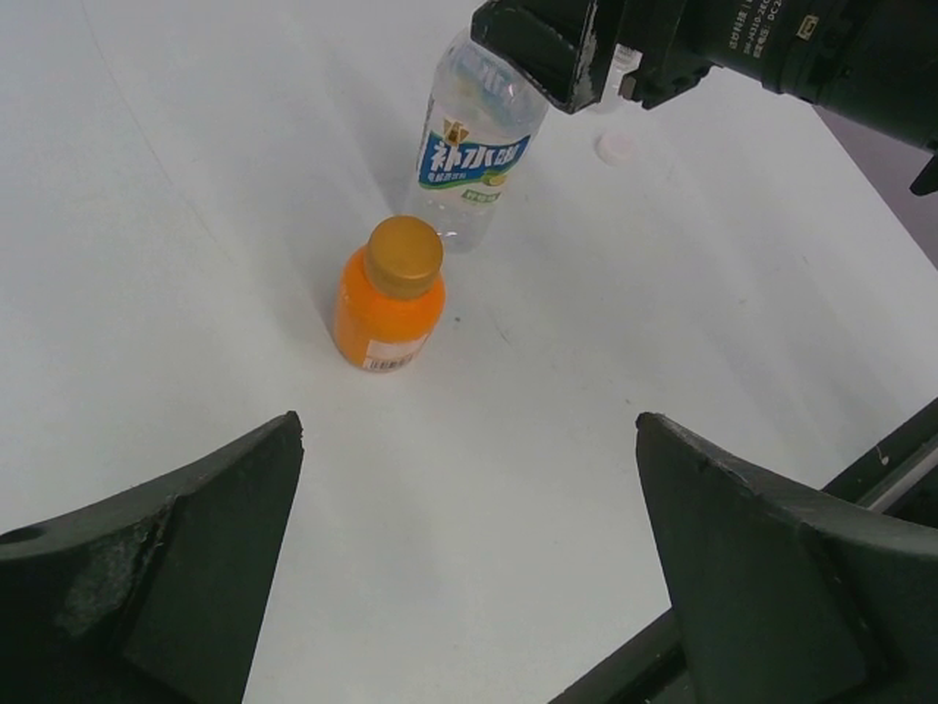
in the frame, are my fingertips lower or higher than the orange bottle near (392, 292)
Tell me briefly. In the frame, the fingertips appear lower than the orange bottle near (392, 292).
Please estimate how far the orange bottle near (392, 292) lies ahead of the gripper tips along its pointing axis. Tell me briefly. It's 142 millimetres.
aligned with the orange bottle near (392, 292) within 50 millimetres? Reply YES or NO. NO.
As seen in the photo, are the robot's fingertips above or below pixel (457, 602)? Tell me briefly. The robot's fingertips appear above pixel (457, 602) in the photo.
